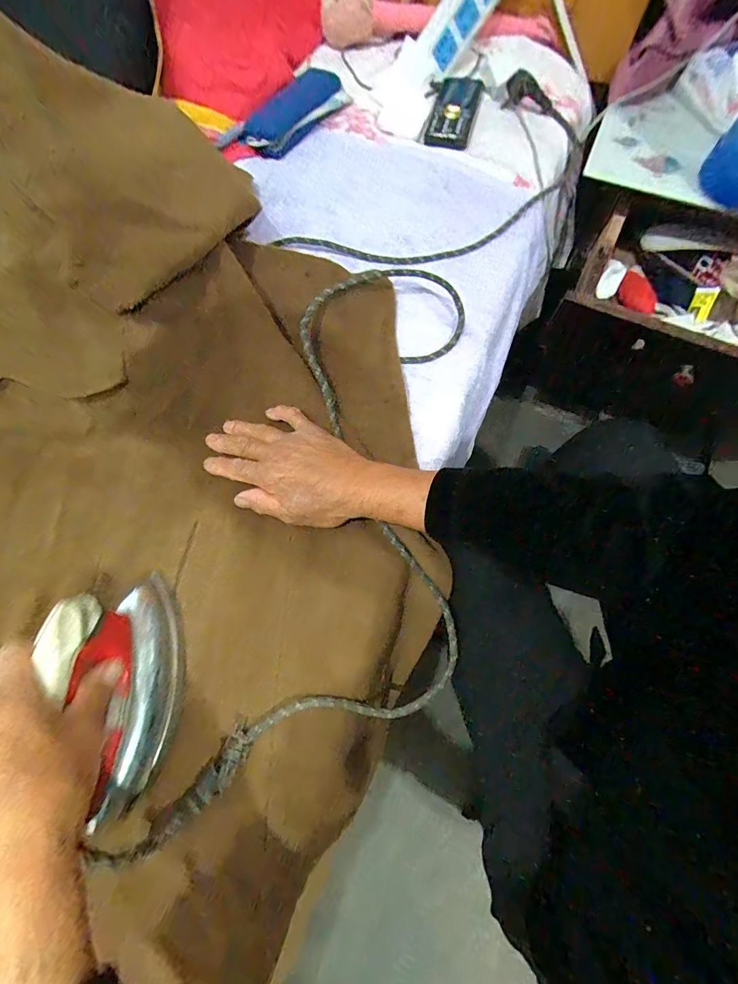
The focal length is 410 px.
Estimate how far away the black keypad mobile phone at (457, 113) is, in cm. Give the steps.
Edges: (464, 76), (442, 148)
True span across the line of sight ≈ 9.9 cm
Span in pixels = sqrt((464 - 442)^2 + (148 - 76)^2) = 75 px
Distance from the camera = focal length * true span / span in pixels = 410 * 9.9 / 75 = 54.1 cm
